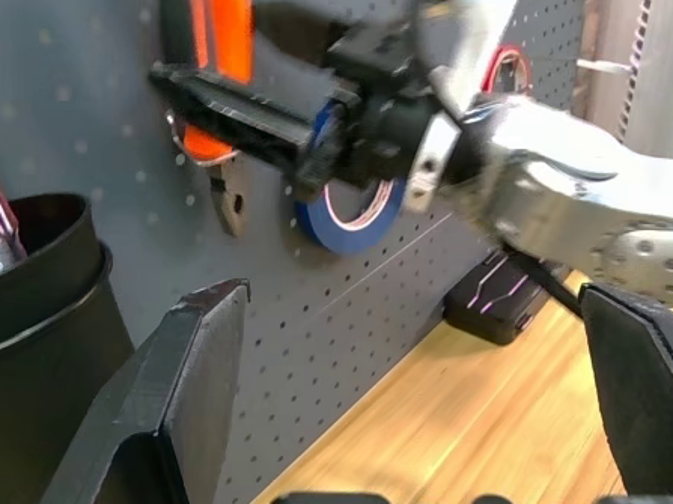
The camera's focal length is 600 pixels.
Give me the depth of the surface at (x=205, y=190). 0.346 meters
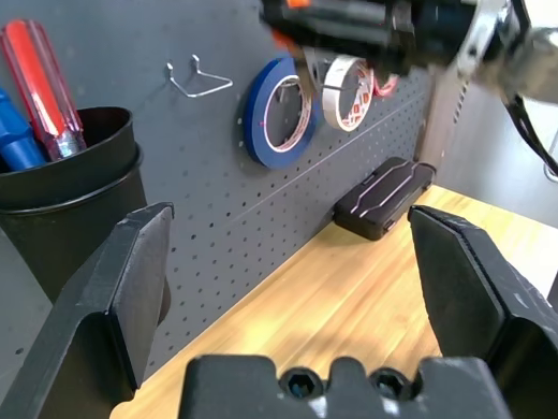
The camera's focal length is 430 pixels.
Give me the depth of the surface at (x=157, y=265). 0.110 meters
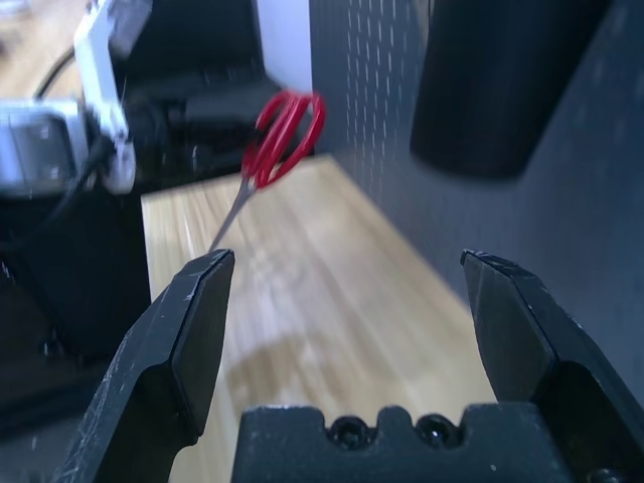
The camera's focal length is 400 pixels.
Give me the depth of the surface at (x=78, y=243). 0.803 meters
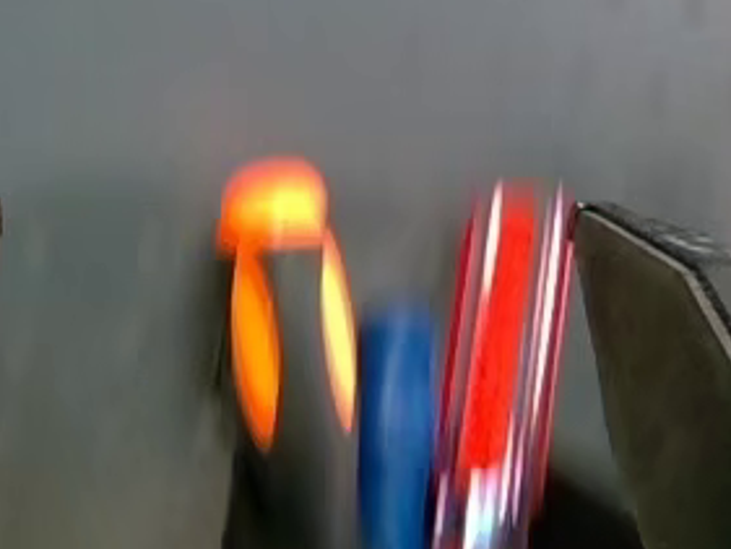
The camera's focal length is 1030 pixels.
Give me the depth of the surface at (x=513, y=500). 0.227 meters
